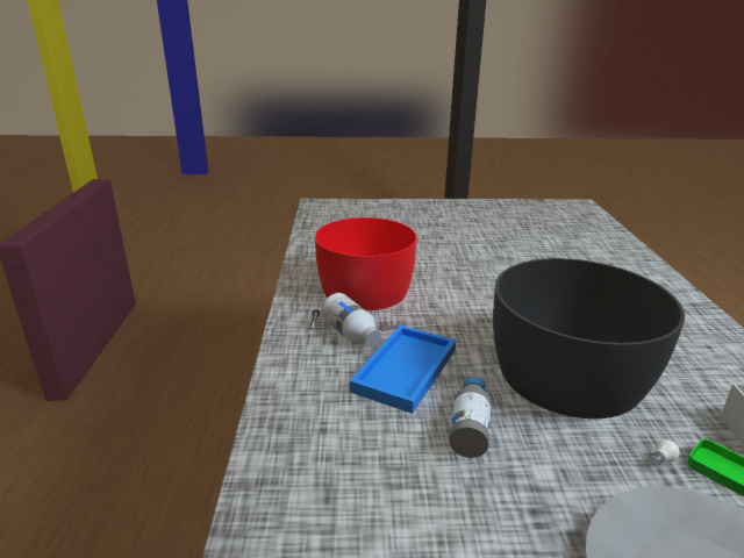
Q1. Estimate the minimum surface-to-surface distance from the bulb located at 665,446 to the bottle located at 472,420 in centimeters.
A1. 19

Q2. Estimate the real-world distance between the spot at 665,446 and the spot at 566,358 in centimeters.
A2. 15

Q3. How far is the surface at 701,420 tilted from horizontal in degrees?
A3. 0

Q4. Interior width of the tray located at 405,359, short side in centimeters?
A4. 8

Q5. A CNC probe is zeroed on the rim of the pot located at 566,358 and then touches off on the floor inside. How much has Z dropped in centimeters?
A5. 13

